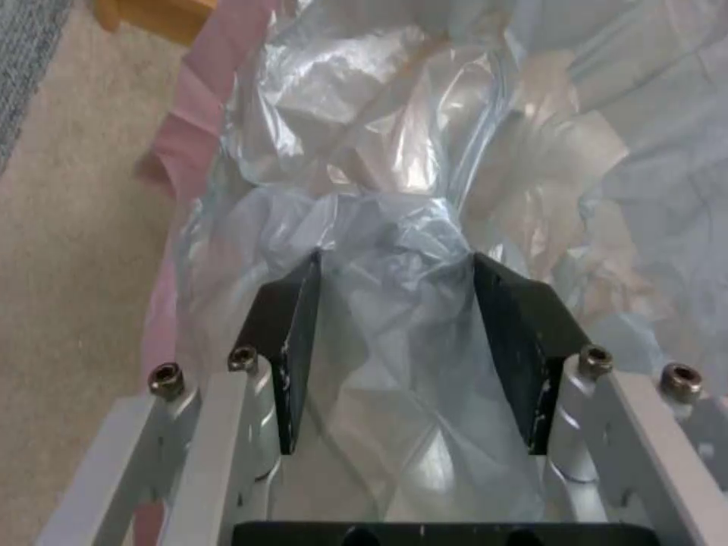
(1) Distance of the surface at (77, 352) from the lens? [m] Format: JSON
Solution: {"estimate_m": 0.318}
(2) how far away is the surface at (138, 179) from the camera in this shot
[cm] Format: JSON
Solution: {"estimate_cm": 36.8}
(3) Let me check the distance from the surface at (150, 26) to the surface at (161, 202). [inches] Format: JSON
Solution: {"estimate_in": 6.0}
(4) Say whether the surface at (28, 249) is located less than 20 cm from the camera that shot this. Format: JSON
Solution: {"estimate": false}
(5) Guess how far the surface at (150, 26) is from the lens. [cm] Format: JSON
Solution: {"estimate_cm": 39.9}
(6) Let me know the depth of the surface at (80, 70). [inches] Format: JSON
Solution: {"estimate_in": 14.7}
